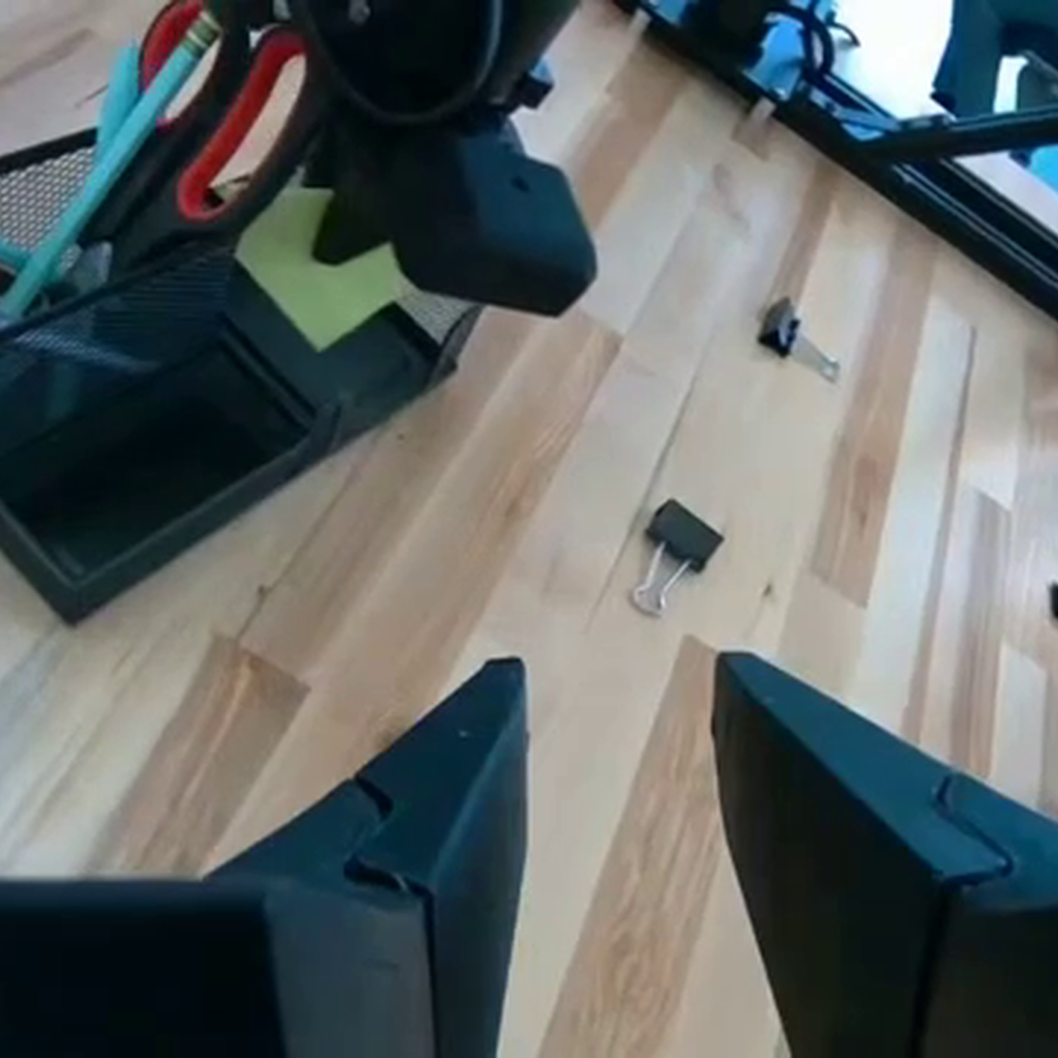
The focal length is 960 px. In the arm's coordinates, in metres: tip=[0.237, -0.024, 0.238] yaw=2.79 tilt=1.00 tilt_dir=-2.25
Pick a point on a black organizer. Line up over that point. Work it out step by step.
Black organizer: pixel (110, 424)
Going straight down, the gripper lands at: (216, 985)
Offset right in the picture: about -0.076 m
Offset up in the picture: about 0.182 m
Picture right, in the arm's axes = (cos(yaw), sin(yaw)) = (cos(2.79), sin(2.79)) = (-0.939, 0.344)
Picture up, in the arm's axes = (-sin(yaw), cos(yaw)) = (-0.344, -0.939)
Move = offset right * picture right + offset up * picture up = -0.076 * (-0.939, 0.344) + 0.182 * (-0.344, -0.939) = (0.009, -0.197) m
Goal = tip + move = (0.237, -0.024) + (0.009, -0.197) = (0.246, -0.221) m
Length of the move = sqrt(0.009^2 + (-0.197)^2) = 0.197 m
Lined up to begin with (within 0.02 m)? 0.197 >= 0.02, so no
